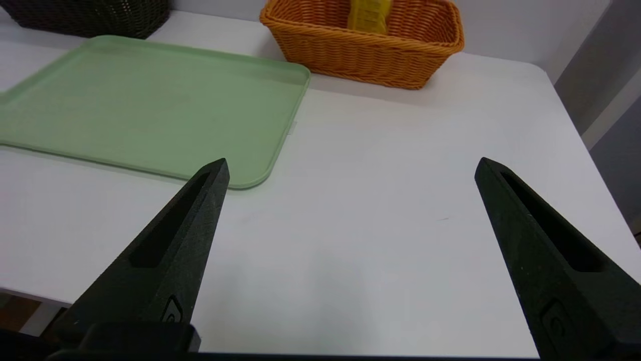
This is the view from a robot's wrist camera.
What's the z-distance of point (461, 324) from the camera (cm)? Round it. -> 27
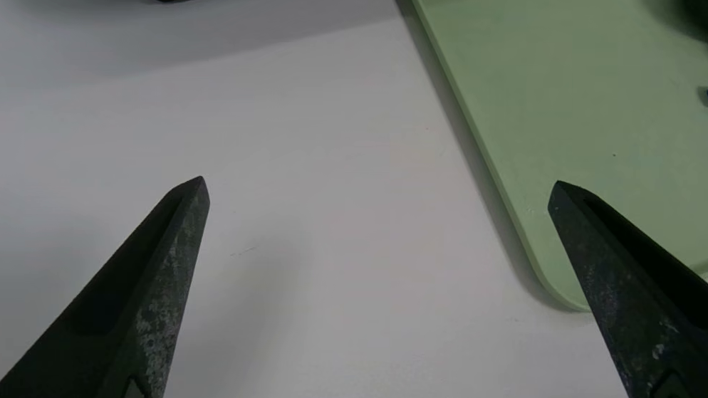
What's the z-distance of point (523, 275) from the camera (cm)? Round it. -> 26
